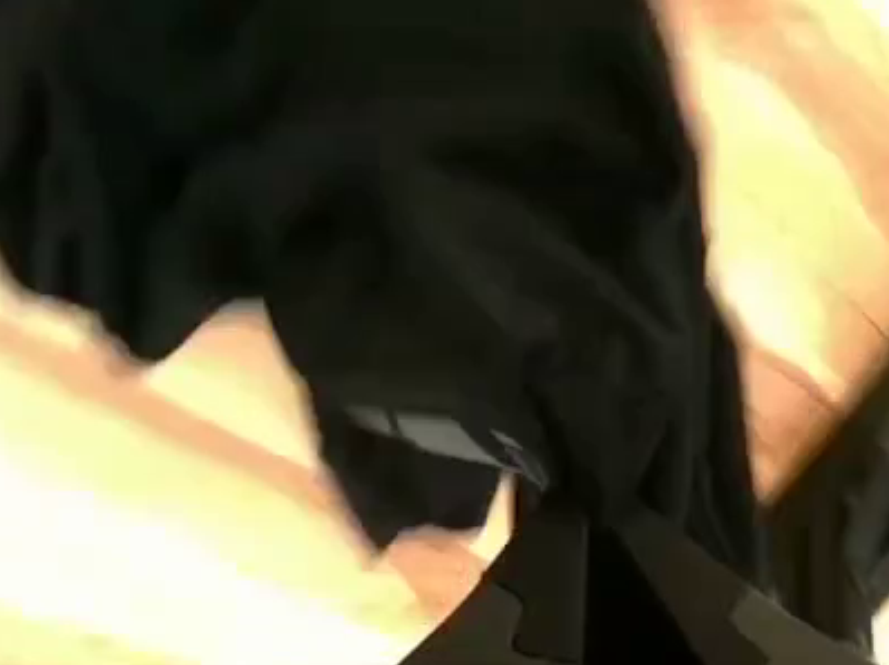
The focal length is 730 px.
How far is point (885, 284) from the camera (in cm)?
27.7
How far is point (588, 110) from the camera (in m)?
0.206
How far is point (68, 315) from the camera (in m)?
0.196
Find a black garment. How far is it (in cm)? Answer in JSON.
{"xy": [392, 159], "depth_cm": 19.1}
